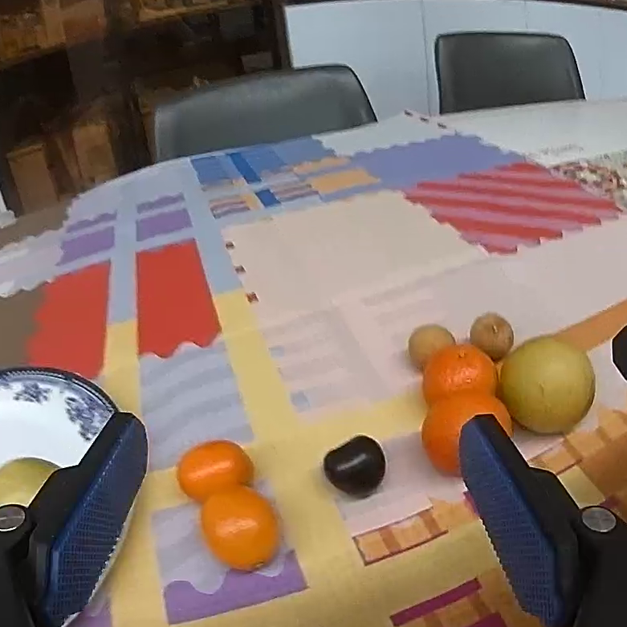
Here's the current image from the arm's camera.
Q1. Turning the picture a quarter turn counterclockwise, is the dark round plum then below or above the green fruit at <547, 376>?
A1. below

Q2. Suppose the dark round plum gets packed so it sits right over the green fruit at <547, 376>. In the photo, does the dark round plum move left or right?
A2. right

